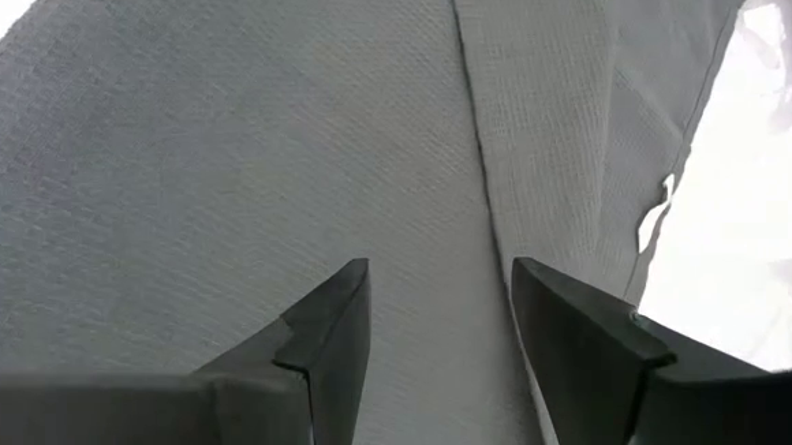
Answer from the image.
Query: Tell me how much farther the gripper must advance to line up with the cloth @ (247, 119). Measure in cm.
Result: 8.4cm.
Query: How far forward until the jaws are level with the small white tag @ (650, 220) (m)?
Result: 0.194m.
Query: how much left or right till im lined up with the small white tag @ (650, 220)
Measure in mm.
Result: Right by 168mm.
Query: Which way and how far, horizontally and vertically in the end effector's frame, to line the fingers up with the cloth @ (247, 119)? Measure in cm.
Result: Left by 7.2cm and up by 2.7cm.
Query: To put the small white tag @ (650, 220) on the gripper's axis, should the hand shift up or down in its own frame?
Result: Down.
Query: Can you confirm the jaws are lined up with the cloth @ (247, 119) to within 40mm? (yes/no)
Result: No.
